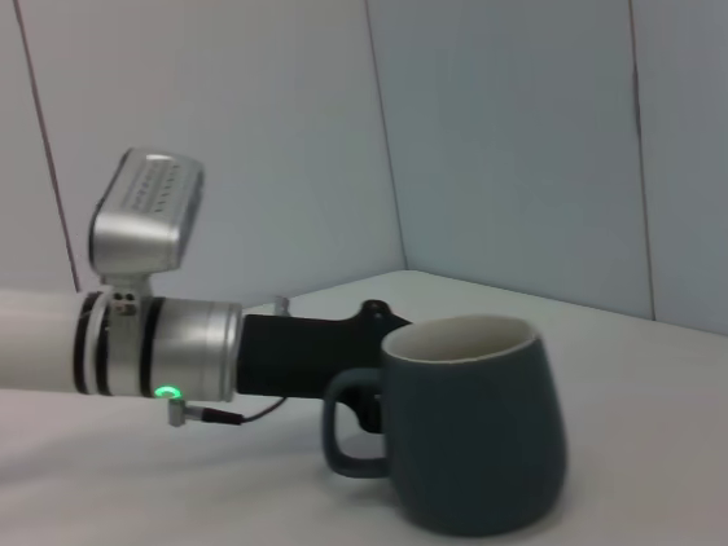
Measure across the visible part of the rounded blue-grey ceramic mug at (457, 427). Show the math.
True size ≈ 13.2 cm
Endpoints: (324, 450), (560, 411)
Size in pixels = √((560 - 324)² + (450 - 411)²) = 239 px
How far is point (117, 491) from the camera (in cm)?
48.3
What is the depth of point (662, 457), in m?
0.44
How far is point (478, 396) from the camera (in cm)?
37.7
